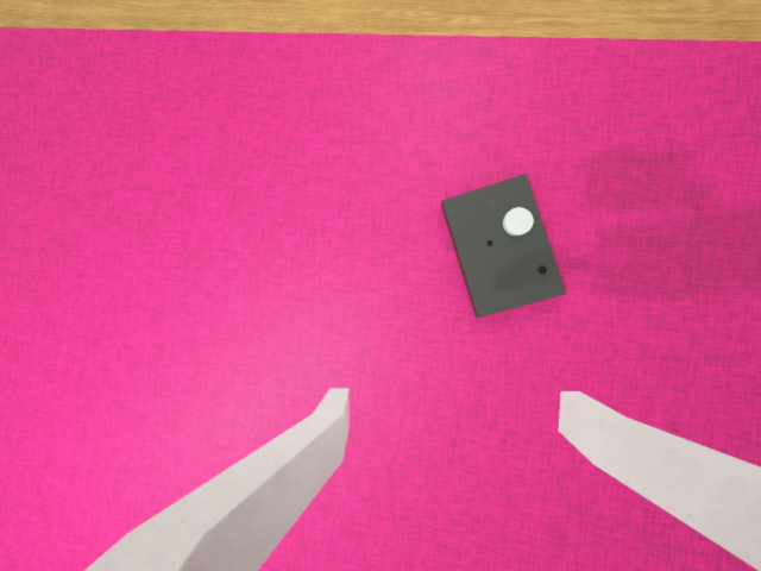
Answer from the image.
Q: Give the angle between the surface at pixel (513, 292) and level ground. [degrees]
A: 0°.
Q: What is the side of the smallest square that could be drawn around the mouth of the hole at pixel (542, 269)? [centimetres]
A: 0.8 cm.
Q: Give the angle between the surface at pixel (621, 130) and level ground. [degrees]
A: 0°.
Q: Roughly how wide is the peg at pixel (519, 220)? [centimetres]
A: 2.6 cm.
